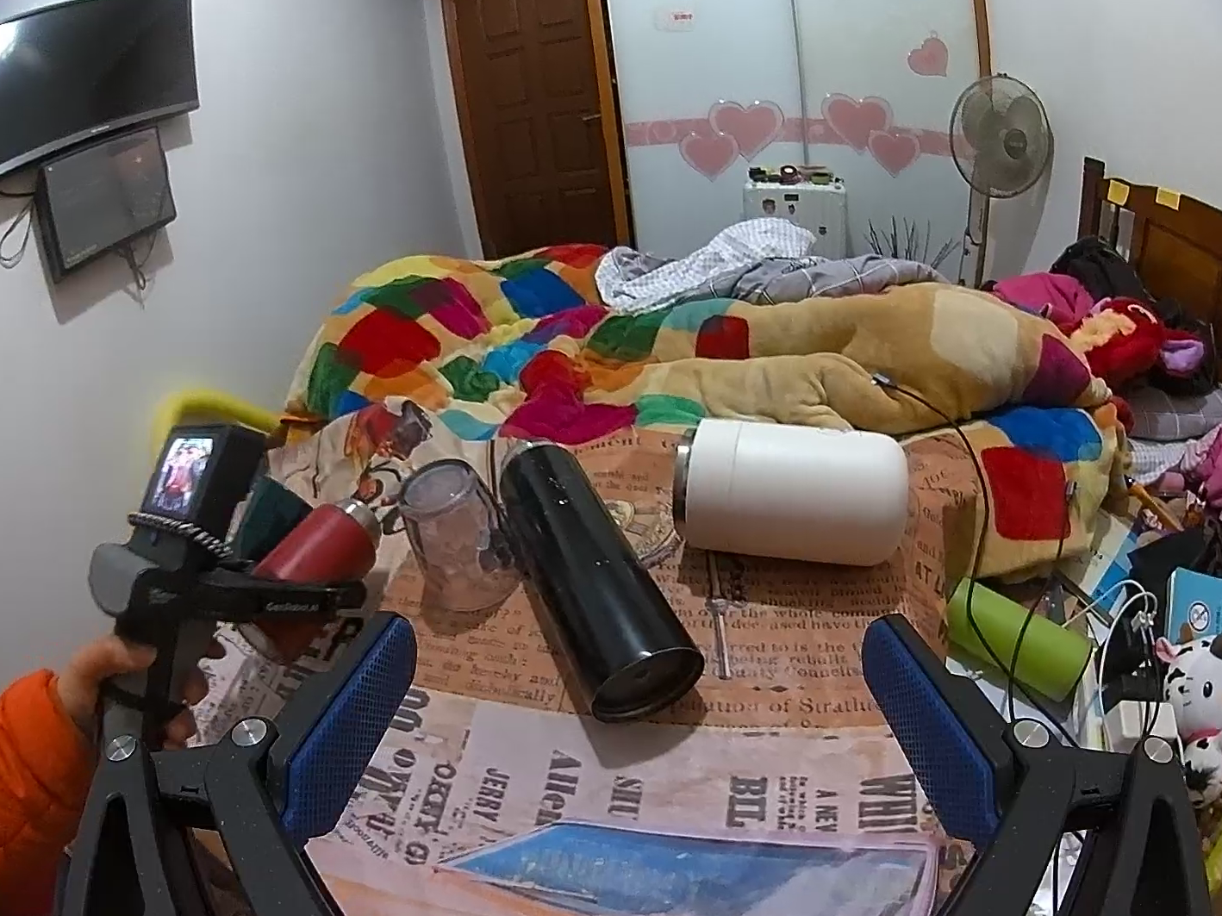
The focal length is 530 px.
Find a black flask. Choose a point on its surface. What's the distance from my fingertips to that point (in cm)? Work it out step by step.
Where the fingertips would meet: pixel (638, 617), depth ≈ 12.9 cm
Black flask: pixel (600, 582), depth ≈ 27.0 cm
Forward = object depth - fingertip depth = 27.0 - 12.9 = 14.1 cm
Right of the fingertips ≈ -1.8 cm
Down from the fingertips ≈ 2.1 cm
Distance = √(forward² + right² + down²) = √(14.1² + (-1.8)² + 2.1²) = 14.4 cm
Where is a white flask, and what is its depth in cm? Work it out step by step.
Position in the image: (789, 492)
Edges: (785, 559), (798, 426)
Size in pixels = √((798 - 785)² + (559 - 426)²) = 134 px
Real size ≈ 8.0 cm
Depth = focal length · real size / size in pixels = 530 · 8.0 / 134 = 31.6 cm
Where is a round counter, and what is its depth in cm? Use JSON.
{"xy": [565, 781], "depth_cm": 24.3}
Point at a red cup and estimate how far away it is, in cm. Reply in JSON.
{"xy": [315, 548], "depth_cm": 30.1}
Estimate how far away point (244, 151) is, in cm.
111.9
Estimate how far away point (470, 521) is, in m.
0.316
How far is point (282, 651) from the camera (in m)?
0.247
